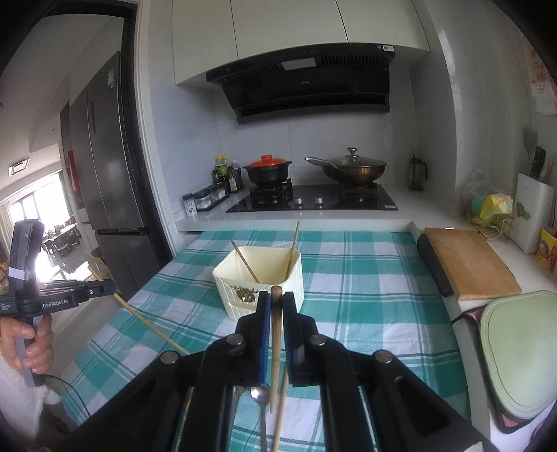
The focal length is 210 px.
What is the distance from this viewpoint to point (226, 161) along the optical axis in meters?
1.31

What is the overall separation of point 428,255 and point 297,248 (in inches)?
16.42

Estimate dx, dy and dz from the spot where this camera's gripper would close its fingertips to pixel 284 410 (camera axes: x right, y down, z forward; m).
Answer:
(0.013, 0.231, 0.129)

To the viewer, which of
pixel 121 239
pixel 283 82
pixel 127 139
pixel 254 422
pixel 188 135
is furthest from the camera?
pixel 121 239

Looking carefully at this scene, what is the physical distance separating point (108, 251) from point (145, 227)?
0.69m

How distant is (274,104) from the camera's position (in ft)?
3.36

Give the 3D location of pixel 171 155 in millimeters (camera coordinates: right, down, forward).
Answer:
(-510, -419, 911)

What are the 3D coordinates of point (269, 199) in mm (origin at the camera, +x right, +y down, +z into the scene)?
(-26, -201, 1032)

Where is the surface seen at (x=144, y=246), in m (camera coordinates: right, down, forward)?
(-0.744, 0.033, 1.057)

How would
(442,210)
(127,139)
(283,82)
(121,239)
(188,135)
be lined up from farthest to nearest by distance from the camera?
(121,239)
(188,135)
(283,82)
(127,139)
(442,210)

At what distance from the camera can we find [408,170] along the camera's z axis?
104.9 centimetres

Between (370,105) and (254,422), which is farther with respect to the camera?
(370,105)

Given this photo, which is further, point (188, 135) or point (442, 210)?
point (188, 135)

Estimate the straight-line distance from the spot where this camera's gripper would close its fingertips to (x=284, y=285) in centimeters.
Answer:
23.8

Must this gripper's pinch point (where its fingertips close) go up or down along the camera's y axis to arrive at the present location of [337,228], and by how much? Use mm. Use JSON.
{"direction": "up", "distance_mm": 79}

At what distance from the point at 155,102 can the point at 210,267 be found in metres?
0.82

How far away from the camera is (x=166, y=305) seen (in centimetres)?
52.4

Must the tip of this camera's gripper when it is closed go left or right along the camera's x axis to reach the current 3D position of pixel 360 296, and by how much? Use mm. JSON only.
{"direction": "right", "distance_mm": 202}

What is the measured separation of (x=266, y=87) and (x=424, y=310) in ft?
3.84

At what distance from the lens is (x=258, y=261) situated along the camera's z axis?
494 millimetres

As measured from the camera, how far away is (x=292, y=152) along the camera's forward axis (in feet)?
4.03

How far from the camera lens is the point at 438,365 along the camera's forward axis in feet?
0.82

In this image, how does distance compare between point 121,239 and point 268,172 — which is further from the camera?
point 121,239

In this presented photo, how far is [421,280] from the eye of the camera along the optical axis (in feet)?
1.51

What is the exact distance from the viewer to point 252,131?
123.1 centimetres

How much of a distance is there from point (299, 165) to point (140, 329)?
118.0 centimetres

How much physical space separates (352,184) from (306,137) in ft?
1.57
